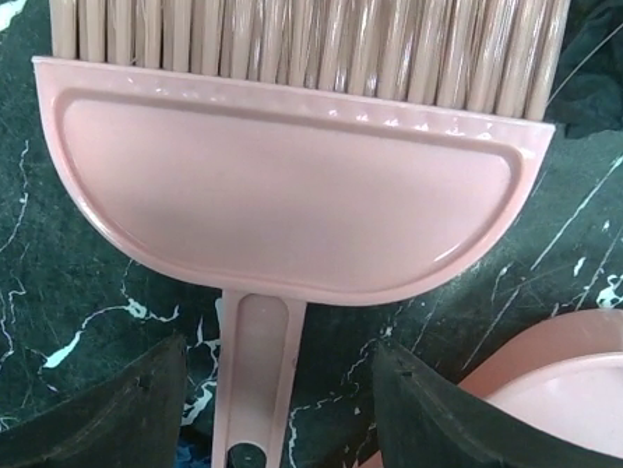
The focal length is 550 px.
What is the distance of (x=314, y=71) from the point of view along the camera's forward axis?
129 millimetres

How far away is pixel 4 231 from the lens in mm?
152

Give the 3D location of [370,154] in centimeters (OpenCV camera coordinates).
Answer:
(1.4, -1.9, 13.4)

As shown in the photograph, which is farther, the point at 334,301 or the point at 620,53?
the point at 334,301

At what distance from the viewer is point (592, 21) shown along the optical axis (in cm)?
11.9

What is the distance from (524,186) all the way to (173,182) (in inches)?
3.32

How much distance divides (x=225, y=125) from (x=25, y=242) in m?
0.071

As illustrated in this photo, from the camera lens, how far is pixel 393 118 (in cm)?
12.8

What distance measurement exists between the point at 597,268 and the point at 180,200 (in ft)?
0.361

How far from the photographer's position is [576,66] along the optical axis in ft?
0.403

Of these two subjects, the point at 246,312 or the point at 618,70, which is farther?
the point at 246,312

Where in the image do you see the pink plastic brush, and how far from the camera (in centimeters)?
(296,178), 13.6 centimeters

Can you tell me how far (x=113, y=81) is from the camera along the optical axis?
0.128 metres

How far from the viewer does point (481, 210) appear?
5.37 inches

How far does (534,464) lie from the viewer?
0.067 m

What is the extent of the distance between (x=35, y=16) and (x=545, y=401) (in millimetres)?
172

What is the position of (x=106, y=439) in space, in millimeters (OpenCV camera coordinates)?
(-31, 31, 79)
